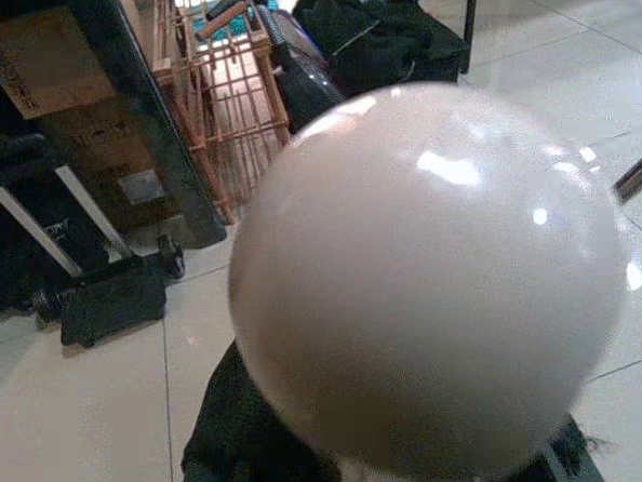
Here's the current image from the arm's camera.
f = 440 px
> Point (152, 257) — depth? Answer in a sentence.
I'd estimate 1.084 meters.
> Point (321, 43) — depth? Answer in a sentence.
I'd estimate 1.173 meters.
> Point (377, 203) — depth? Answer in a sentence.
I'd estimate 0.052 meters.
